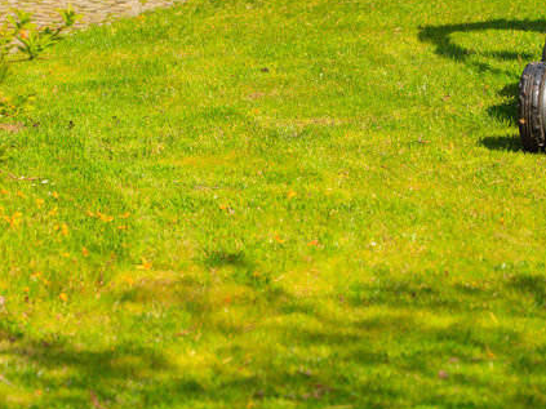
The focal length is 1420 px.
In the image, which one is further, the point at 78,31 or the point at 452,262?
the point at 78,31

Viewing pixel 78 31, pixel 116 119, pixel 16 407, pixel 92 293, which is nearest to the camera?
pixel 16 407

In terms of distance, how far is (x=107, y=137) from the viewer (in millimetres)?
8054

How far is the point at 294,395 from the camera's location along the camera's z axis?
4728mm

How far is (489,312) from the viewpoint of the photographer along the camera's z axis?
5223mm

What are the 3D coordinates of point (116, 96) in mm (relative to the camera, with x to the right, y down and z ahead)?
(-983, -683, 9072)

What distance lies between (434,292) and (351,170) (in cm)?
168

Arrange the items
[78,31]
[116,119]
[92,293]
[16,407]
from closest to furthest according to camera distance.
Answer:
[16,407] < [92,293] < [116,119] < [78,31]

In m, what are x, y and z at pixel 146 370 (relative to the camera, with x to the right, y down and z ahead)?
(-0.44, 0.59, 5.01)

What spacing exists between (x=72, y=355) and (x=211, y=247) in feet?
3.64

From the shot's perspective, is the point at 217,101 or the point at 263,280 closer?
the point at 263,280

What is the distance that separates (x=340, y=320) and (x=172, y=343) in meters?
0.63

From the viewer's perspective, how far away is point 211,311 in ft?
18.0

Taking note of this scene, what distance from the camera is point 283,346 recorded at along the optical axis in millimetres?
5134

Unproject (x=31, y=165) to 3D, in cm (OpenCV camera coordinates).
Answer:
(-125, -20, 746)

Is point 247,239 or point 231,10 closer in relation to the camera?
point 247,239

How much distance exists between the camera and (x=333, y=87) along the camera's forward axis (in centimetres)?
883

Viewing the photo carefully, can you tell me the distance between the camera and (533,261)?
18.7 ft

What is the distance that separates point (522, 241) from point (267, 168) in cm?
171

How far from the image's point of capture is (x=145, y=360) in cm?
510

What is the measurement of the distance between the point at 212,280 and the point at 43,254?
78 cm

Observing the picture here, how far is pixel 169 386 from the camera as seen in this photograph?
4.87m

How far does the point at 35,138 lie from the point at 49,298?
98.2 inches
